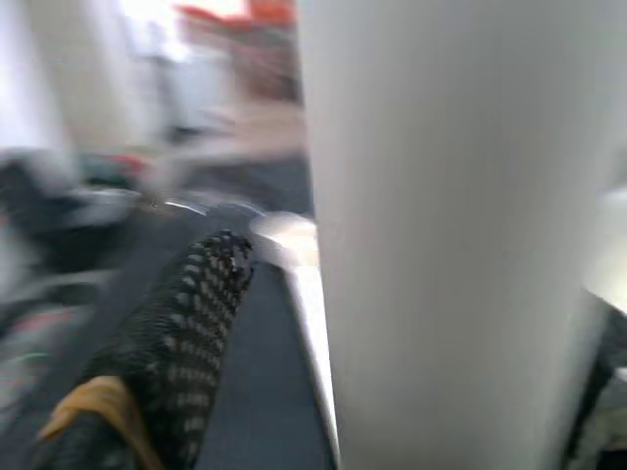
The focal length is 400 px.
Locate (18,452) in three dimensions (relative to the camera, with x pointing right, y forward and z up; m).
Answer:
(-0.176, 0.234, -0.128)

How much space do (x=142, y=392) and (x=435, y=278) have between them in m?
0.049

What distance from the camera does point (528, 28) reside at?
37mm

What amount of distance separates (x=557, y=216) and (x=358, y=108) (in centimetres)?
2.7

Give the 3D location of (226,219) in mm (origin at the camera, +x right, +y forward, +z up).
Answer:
(-108, 487, 22)

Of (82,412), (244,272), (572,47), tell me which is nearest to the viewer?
(572,47)

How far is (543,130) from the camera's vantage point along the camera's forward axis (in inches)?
1.65

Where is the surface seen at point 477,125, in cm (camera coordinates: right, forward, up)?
(1.8, 4.2, 1.2)

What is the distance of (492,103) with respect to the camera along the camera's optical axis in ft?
0.134

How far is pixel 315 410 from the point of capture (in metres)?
0.236

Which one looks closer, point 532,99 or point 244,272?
point 532,99

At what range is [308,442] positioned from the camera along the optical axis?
0.718 feet

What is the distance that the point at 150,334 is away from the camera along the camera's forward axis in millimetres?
61

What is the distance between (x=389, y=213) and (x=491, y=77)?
1.9cm

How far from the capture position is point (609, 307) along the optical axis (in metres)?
0.063

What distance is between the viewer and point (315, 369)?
0.262 meters

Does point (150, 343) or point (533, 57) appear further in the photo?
point (150, 343)

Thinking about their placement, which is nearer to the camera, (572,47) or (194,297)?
(572,47)

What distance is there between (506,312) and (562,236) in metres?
0.013

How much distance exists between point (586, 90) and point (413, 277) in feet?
0.094

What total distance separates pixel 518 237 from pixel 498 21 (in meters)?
0.025

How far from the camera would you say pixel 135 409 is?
0.204 ft

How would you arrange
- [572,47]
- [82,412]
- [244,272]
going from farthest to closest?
[244,272] → [82,412] → [572,47]
